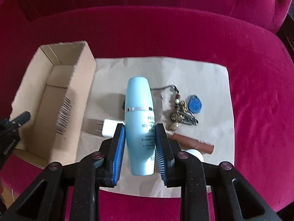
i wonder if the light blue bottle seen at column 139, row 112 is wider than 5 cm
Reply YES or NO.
NO
